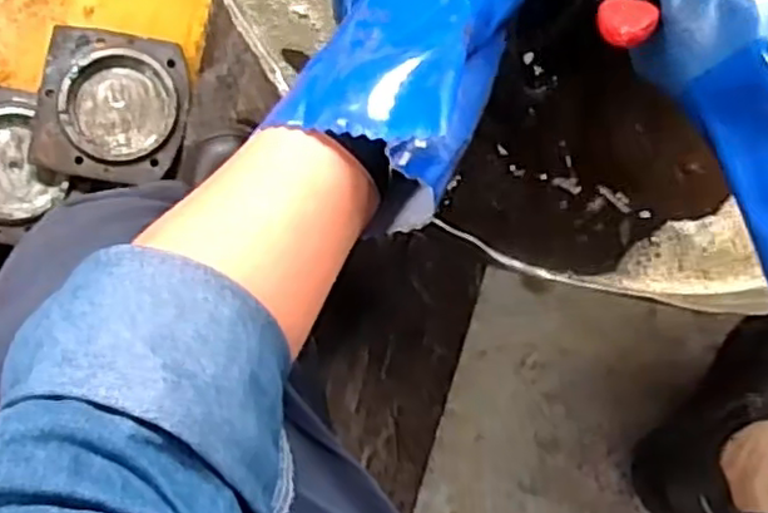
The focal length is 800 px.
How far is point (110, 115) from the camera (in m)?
0.823
